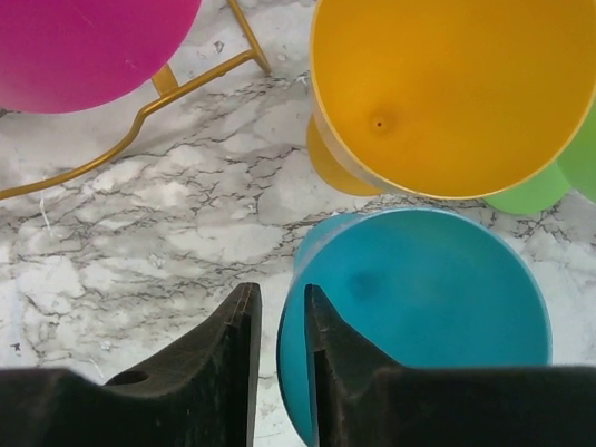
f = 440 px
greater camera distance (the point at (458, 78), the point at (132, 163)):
The point at (132, 163)
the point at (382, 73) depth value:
19.9 centimetres
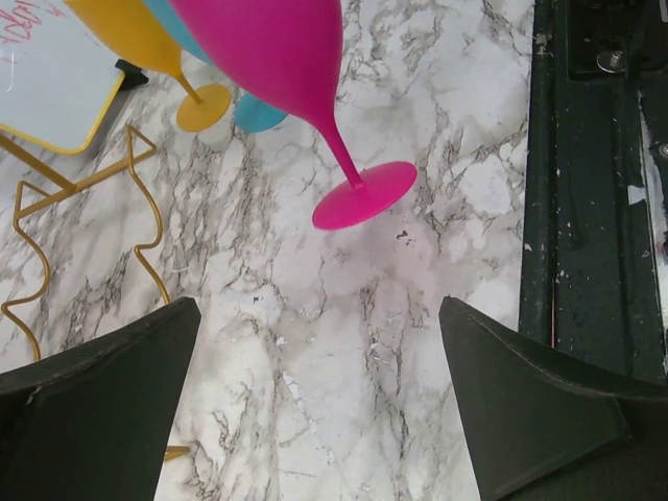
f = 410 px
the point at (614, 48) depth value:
34.9 centimetres
